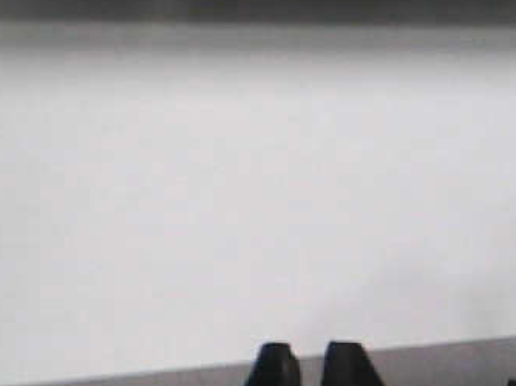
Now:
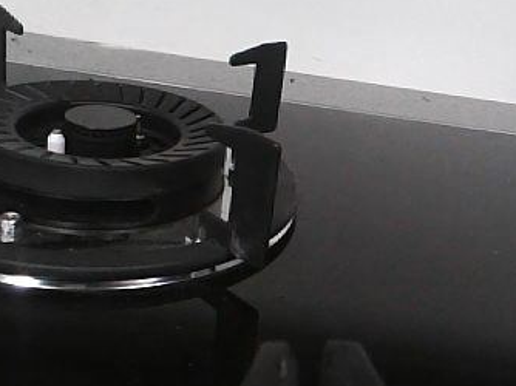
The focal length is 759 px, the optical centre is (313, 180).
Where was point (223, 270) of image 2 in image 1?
out of view
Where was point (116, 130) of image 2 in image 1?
out of view
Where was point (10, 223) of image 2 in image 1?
out of view
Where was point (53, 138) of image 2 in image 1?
out of view
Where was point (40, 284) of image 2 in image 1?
out of view
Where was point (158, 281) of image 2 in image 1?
out of view
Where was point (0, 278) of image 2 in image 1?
out of view
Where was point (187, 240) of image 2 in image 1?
out of view
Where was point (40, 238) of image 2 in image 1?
out of view
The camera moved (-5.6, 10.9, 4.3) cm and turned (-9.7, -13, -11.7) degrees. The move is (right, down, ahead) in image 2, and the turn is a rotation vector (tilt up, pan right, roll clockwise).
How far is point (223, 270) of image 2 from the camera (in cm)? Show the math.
In image 1: out of view, so can't triangulate
Depth by eye ≈ 29.8 cm
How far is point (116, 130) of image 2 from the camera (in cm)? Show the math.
In image 1: out of view, so can't triangulate
Depth by eye ≈ 33.0 cm
